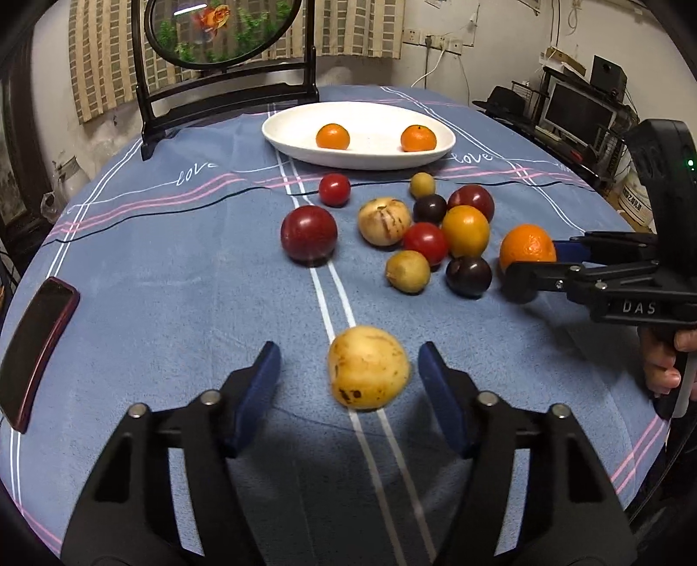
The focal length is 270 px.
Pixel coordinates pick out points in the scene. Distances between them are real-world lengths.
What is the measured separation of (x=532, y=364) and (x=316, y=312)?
0.139 metres

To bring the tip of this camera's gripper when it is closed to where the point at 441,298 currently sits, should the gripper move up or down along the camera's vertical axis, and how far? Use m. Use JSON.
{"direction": "up", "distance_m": 0.021}

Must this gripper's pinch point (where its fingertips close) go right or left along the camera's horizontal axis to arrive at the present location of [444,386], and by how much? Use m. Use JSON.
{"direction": "right", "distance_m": 0.034}

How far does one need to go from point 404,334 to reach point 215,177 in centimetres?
24.3

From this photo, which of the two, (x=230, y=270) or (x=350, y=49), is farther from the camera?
(x=350, y=49)

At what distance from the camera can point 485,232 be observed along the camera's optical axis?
17.0 cm

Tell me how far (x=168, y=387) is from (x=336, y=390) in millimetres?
96

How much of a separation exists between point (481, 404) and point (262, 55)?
113.0 cm

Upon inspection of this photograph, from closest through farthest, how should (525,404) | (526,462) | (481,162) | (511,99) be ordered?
(526,462)
(525,404)
(481,162)
(511,99)

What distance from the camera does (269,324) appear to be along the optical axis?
148 millimetres

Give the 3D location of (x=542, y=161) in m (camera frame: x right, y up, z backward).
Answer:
(0.342, 0.203, -0.348)

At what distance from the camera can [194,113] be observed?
1.267ft

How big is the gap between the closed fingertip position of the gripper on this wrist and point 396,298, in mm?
49

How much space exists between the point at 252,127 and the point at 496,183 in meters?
0.376

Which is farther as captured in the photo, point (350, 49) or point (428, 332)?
point (350, 49)

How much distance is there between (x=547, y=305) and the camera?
161 millimetres

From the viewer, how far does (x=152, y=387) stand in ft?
0.370

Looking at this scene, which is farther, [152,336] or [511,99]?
[511,99]

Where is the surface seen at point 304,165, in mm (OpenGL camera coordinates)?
(-49, 124, -279)

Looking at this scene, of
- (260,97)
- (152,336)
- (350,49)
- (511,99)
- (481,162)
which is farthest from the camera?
(511,99)

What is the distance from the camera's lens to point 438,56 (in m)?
0.917

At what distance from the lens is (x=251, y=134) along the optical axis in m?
0.343

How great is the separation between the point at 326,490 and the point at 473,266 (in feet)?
0.481

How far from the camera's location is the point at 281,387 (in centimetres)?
12.3

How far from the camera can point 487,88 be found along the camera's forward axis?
1060 millimetres

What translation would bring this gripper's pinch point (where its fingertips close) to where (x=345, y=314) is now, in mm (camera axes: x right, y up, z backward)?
(-2, 13, -24)

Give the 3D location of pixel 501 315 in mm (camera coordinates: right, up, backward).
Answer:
(101, -26, -156)
